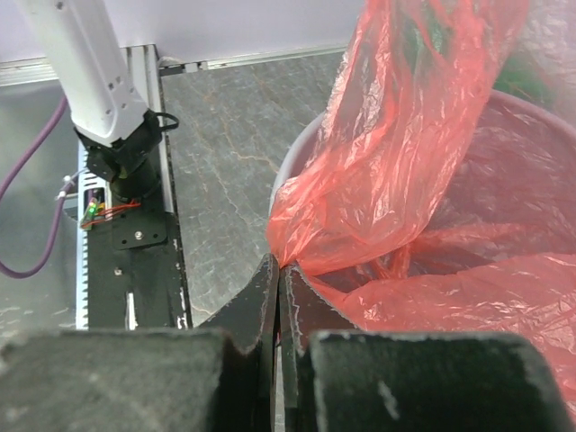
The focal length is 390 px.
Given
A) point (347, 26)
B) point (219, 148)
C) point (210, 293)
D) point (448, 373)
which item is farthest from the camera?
point (347, 26)

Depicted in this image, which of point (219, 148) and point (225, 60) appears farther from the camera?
point (225, 60)

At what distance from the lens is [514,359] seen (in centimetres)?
3.2

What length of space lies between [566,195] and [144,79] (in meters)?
0.63

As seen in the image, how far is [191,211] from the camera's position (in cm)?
54.0

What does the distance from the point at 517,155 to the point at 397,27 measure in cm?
14.6

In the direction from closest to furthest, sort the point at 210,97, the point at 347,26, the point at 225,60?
the point at 210,97, the point at 225,60, the point at 347,26

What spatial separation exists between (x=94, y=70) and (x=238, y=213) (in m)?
0.26

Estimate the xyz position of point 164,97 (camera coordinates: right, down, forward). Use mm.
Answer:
(-207, -198, 646)

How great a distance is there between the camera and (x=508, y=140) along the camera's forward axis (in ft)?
0.88

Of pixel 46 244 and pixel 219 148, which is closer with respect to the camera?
pixel 46 244

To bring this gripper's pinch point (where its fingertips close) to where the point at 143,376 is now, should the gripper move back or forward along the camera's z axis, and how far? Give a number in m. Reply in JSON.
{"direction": "back", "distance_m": 0.119}

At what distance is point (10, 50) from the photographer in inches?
25.71

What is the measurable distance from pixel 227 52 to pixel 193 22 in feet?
0.25

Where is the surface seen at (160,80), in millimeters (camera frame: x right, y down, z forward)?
(-220, -234, 668)

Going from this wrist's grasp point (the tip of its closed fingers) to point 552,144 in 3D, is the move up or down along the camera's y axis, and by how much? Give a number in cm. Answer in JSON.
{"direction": "up", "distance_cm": 6.6}

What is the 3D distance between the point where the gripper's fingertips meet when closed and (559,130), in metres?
0.23

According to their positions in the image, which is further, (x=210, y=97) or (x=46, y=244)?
(x=210, y=97)

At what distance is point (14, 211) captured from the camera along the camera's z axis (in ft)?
1.71

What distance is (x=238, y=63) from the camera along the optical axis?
69.9 centimetres

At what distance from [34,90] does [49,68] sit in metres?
0.05

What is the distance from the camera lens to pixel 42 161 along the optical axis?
567 mm

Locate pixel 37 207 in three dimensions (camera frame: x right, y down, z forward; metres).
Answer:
(-0.346, -0.012, 0.529)

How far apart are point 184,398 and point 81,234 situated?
1.804 feet

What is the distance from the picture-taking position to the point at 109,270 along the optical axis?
48.5cm

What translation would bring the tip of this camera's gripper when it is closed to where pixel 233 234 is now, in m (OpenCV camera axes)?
(-0.070, 0.008, 0.375)

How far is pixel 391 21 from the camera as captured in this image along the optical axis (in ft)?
0.58
